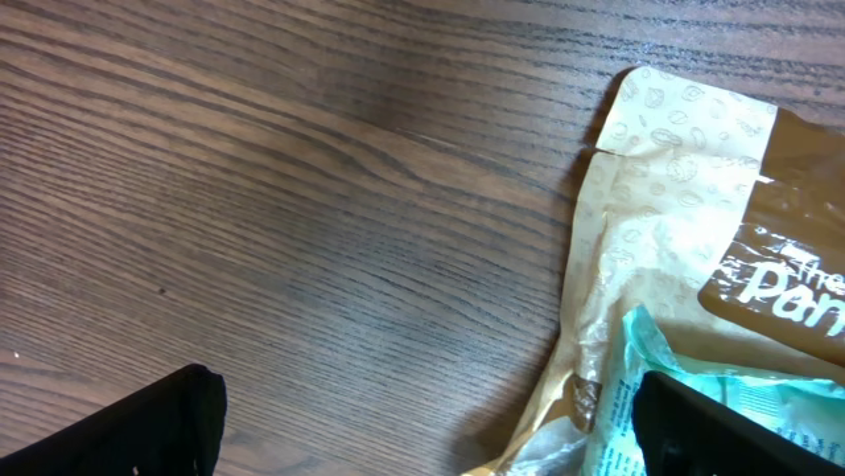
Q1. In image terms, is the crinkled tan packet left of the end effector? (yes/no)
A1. no

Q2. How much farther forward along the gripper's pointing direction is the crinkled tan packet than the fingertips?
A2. 67 mm along the approach axis.

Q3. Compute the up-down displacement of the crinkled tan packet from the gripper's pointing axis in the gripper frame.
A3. That's 28 mm up, gripper frame.

